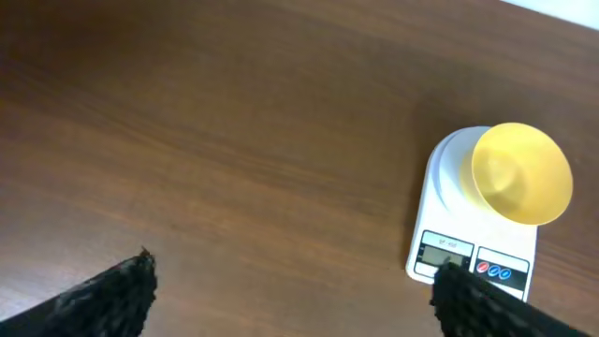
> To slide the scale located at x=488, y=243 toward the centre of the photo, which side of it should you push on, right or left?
right
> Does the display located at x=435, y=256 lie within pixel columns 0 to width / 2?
no
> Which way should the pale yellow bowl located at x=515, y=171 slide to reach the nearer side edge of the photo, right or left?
right
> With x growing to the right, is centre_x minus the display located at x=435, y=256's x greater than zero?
no
